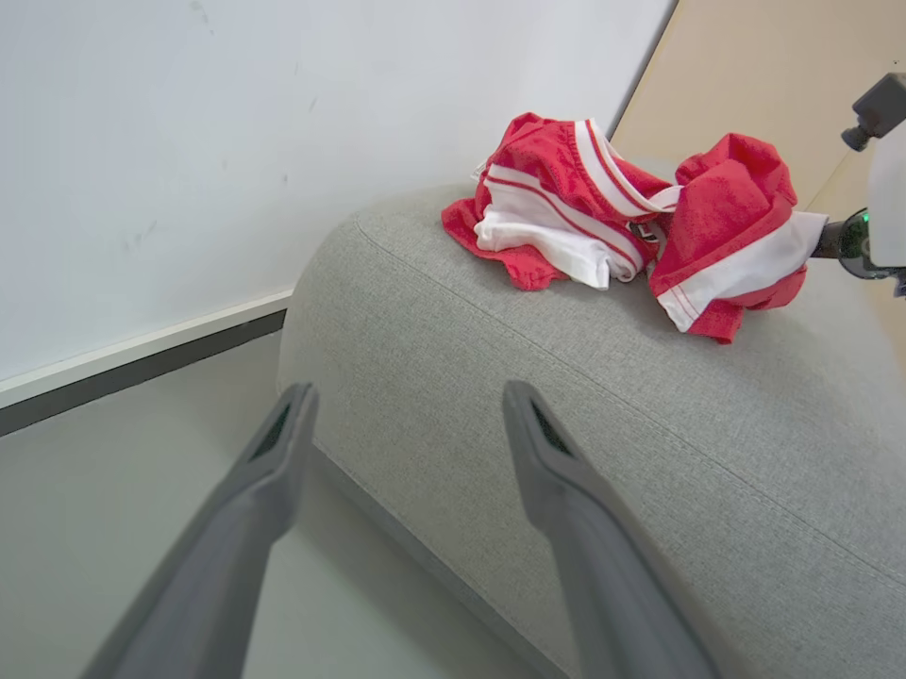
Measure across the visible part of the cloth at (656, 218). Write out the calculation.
True span ≈ 23.0 cm
Edge pixels: (482, 171), (806, 259)
Span in the image = √((806 − 482)² + (259 − 171)²) = 336 px
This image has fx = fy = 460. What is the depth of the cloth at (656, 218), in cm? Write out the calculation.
Distance from the camera = focal length × true span / span in the image = 460 × 23.0 / 336 = 31.5 cm
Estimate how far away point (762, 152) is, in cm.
31.6
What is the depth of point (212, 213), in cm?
55.1
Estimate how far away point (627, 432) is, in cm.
29.6
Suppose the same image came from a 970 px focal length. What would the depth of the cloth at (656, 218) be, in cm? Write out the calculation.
Distance from the camera = focal length × true span / span in the image = 970 × 23.0 / 336 = 66.4 cm
